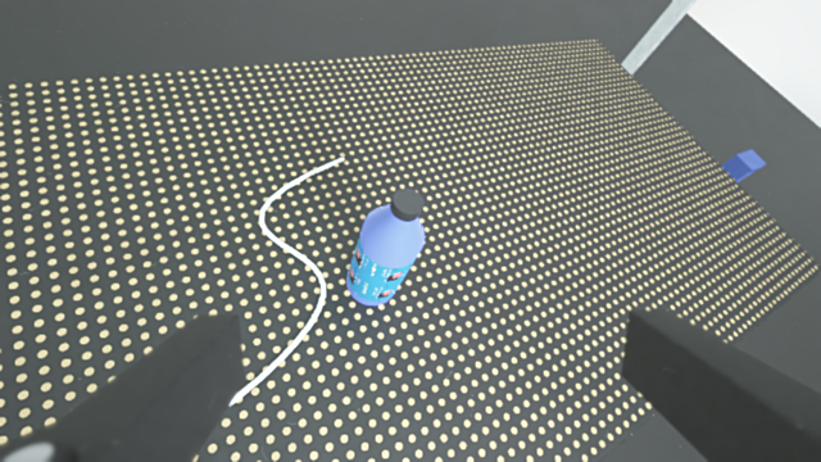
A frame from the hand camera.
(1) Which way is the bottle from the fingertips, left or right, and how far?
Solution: Left by 19 millimeters
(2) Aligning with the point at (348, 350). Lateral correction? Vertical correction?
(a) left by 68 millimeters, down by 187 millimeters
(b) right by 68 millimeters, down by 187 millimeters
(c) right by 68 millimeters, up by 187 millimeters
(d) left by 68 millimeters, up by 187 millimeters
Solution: a
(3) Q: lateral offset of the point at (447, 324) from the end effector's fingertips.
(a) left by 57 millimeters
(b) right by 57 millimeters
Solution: b
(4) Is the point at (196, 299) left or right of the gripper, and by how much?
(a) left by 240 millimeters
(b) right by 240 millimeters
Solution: a
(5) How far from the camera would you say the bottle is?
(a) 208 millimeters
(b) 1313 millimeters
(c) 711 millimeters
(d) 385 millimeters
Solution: d
